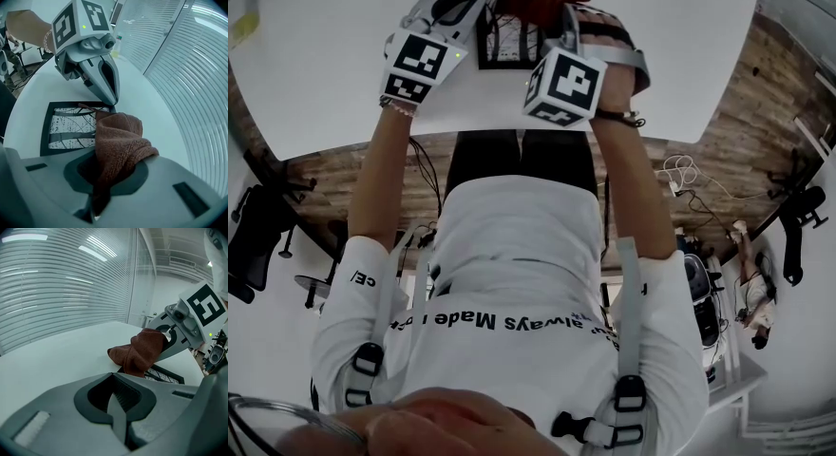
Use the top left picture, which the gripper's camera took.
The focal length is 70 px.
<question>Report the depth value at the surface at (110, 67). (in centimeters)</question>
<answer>About 12.6 cm</answer>
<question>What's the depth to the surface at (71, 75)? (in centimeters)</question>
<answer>About 12.1 cm</answer>
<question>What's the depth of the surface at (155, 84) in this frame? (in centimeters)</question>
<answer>About 36.2 cm</answer>
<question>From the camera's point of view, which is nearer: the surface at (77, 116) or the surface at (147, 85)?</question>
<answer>The surface at (77, 116)</answer>
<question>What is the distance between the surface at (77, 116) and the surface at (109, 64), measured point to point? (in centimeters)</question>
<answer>About 12.9 cm</answer>
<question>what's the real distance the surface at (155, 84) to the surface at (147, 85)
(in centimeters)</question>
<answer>About 7.7 cm</answer>
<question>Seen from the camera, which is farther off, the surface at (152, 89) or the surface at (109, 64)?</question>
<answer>The surface at (152, 89)</answer>
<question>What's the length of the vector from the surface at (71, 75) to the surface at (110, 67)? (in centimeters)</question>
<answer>About 8.8 cm</answer>
